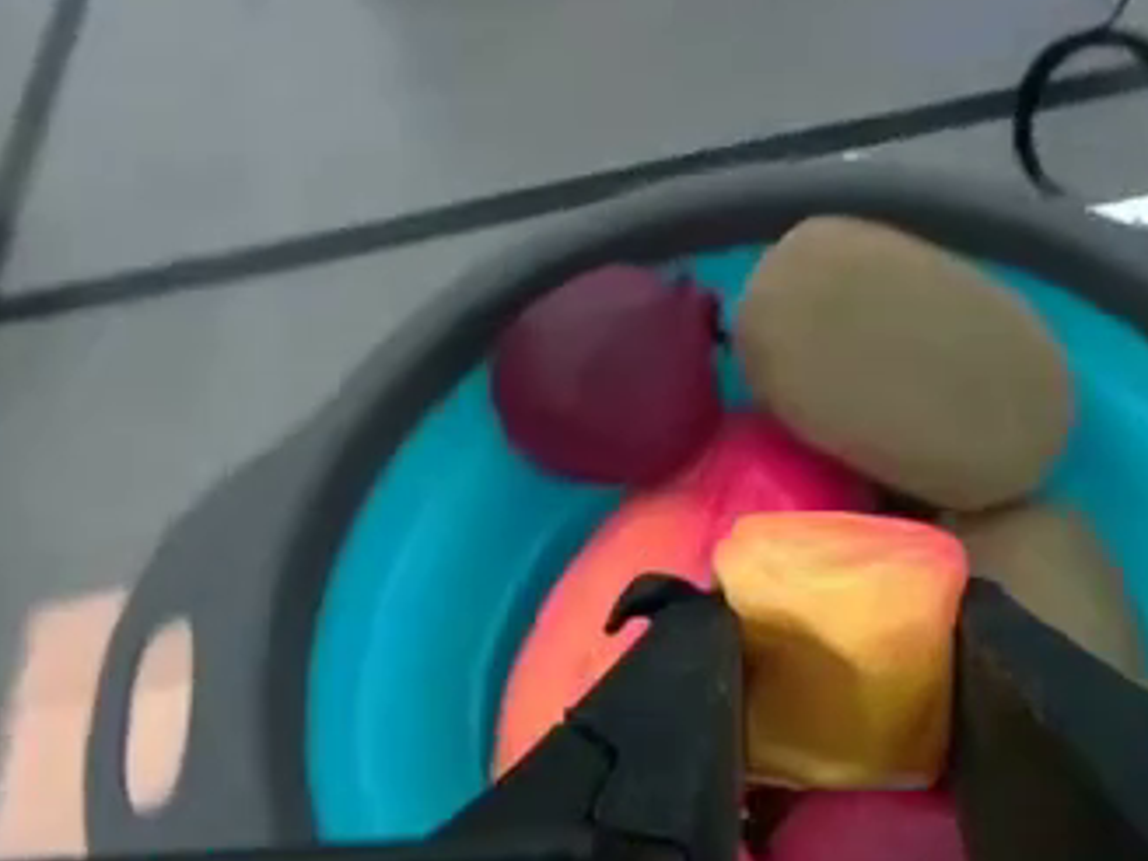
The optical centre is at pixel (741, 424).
**What is the 3D position of the dark red ball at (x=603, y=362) relative to the camera, given as x, y, z in centimeters with axes x forward, y right, z down?**
22.3, -2.7, -1.2

